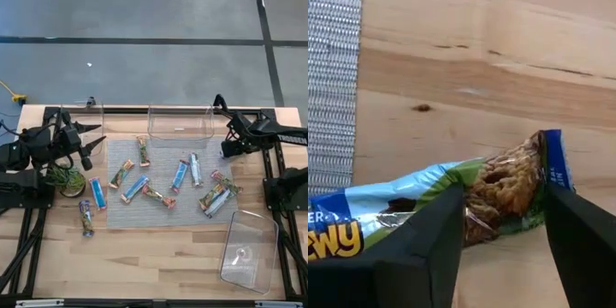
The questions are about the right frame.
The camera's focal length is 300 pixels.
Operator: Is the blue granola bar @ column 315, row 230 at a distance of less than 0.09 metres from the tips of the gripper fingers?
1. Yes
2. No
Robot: 1
